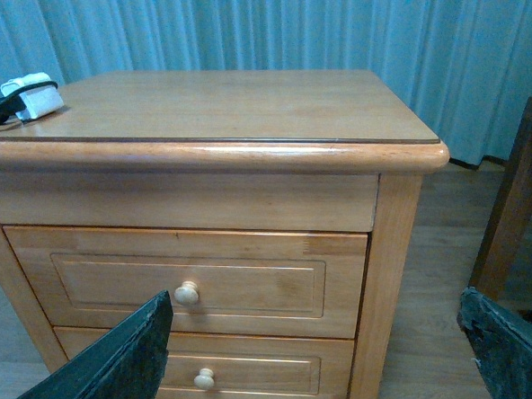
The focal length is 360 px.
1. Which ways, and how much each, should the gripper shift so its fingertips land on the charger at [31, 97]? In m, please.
left 0.242 meters / up 0.004 meters / forward 0.265 meters
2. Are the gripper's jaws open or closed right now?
They're open.
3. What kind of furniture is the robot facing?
A wooden cabinet with drawers.
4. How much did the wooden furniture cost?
I can't tell from the photo.
